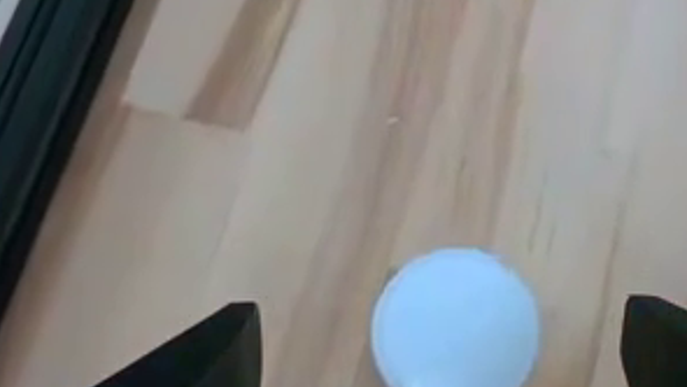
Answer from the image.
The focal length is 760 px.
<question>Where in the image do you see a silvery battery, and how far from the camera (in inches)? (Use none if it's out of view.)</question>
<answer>none</answer>
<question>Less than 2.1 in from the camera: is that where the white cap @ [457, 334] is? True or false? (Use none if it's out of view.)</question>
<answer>false</answer>
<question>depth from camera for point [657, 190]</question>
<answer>6.8 in</answer>
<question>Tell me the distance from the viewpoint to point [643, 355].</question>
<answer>3.8 in</answer>
